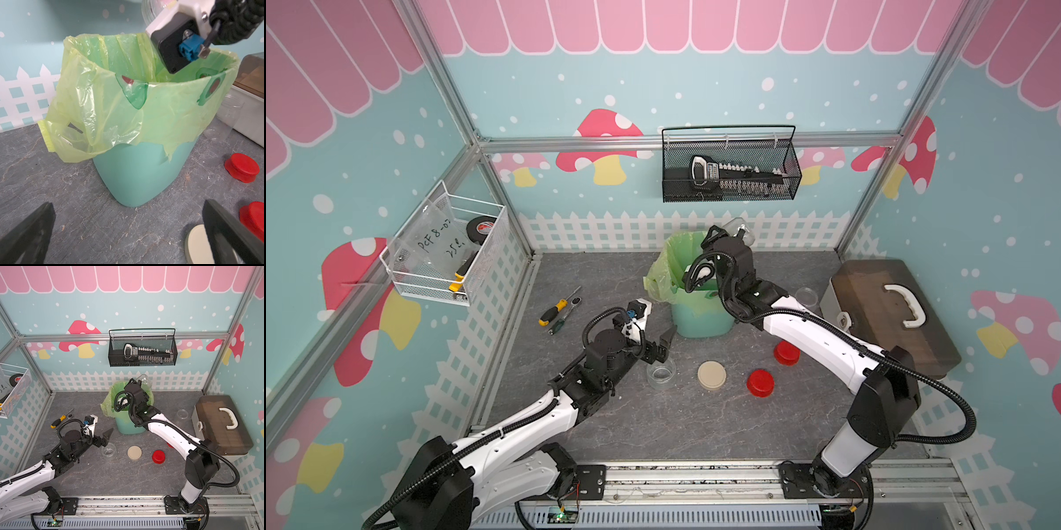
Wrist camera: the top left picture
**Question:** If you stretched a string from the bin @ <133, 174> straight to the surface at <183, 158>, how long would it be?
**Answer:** 9.9 cm.

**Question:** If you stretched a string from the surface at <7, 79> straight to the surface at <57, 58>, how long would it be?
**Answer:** 14.9 cm.

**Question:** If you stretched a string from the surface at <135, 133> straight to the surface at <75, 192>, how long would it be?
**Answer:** 25.1 cm.

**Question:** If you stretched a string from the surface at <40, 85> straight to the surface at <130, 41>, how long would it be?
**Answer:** 33.7 cm.

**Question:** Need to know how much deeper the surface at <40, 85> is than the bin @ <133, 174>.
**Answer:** 24.0 cm.

